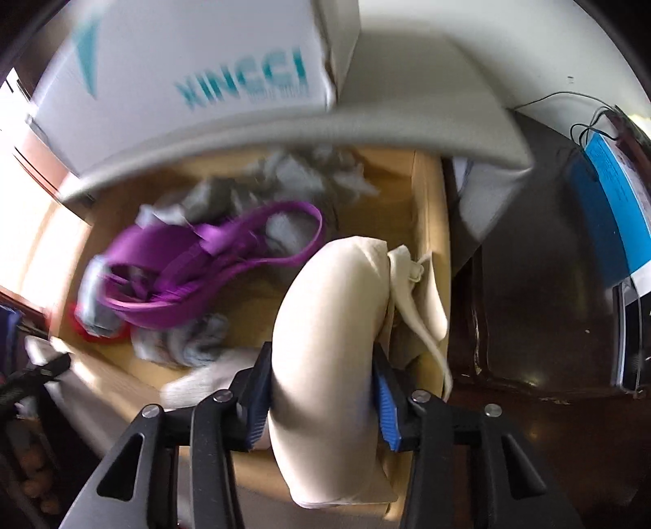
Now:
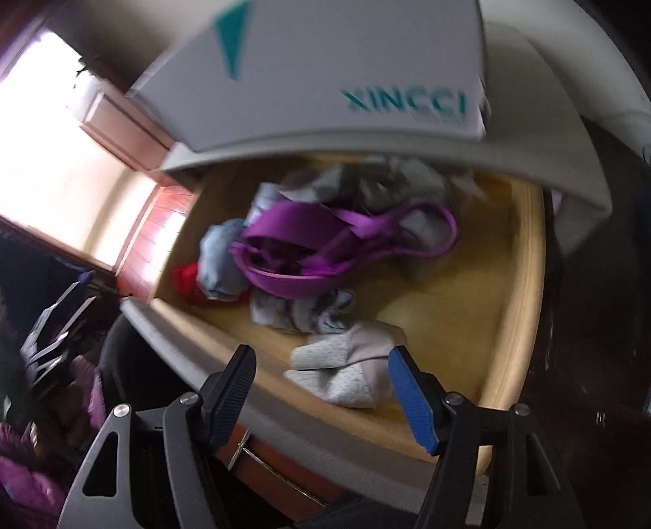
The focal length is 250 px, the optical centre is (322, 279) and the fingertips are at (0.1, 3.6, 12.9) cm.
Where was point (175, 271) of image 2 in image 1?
[71, 308]
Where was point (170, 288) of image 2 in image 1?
[70, 327]
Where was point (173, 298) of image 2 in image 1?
[74, 337]
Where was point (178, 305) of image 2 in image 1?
[78, 345]
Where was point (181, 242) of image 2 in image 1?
[75, 277]
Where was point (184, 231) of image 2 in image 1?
[78, 265]
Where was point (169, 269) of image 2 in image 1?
[66, 307]
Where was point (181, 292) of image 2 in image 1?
[79, 330]
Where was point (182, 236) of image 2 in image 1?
[77, 270]
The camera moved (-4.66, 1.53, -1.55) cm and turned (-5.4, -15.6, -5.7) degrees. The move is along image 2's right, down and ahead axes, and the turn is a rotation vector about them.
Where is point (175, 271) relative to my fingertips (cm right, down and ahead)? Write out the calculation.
Same point in image 1: (71, 308)
Lens distortion: too large to triangulate
Depth ~ 29.1 cm
Right of the camera ~ -19.5 cm
Down from the camera ~ -1.1 cm
From the fingertips = (right, down, depth) - fingertips = (-19.5, -1.1, 29.1) - (0.1, 3.6, 12.9) = (-19.6, -4.7, 16.2) cm
Is that point where the fingertips would close? no
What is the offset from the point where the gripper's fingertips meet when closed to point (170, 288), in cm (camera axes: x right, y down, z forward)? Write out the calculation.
Same point in image 1: (70, 327)
Lens distortion: too large to triangulate
Depth ~ 29.2 cm
Right of the camera ~ -20.6 cm
Down from the camera ~ 1.2 cm
From the fingertips = (right, down, depth) - fingertips = (-20.6, 1.2, 29.2) - (0.1, 3.6, 12.9) = (-20.7, -2.4, 16.3) cm
Is that point where the fingertips would close? no
